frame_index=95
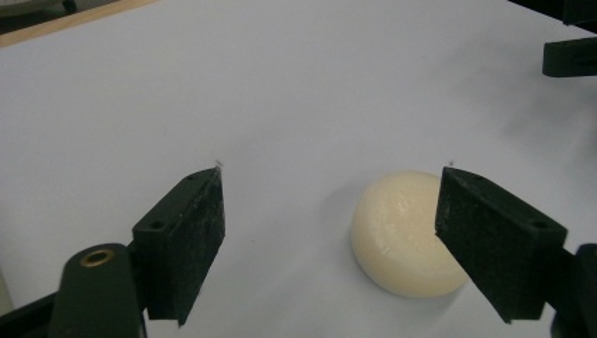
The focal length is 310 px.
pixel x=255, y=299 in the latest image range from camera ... 6 inches
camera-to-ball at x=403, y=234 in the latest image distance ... 6 inches
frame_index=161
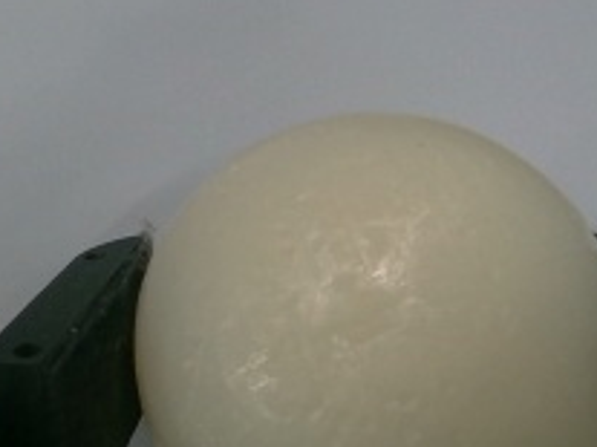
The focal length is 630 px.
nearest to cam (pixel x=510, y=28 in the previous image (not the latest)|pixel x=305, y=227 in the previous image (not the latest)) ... pixel x=305, y=227 in the previous image (not the latest)
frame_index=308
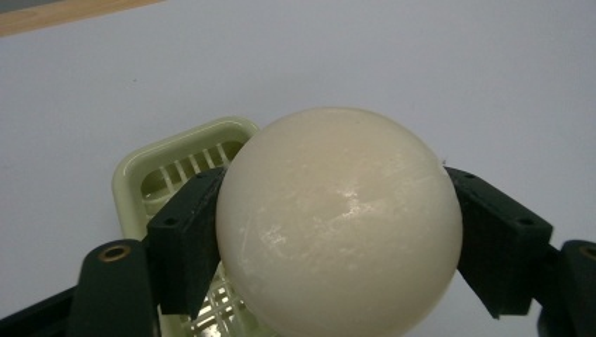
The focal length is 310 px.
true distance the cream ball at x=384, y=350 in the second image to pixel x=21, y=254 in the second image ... 3 inches
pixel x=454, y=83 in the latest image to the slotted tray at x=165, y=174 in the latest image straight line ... 9 inches
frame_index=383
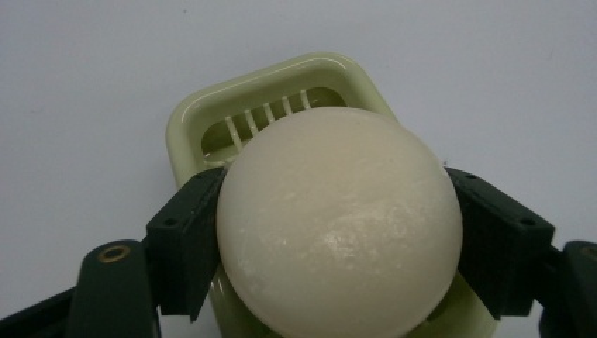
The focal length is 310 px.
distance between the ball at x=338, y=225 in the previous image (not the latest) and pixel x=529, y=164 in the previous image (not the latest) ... 8 inches
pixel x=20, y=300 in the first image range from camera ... 6 inches
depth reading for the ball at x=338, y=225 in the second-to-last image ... 3 inches
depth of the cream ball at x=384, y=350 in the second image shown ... 3 inches
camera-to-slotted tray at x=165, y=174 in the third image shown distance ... 7 inches
